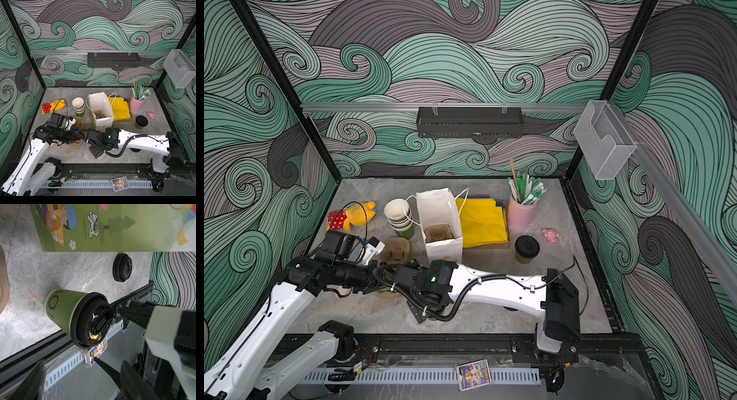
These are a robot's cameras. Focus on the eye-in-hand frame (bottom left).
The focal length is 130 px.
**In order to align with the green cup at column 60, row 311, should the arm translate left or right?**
Left.

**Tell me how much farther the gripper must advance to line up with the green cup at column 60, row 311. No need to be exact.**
5 inches.

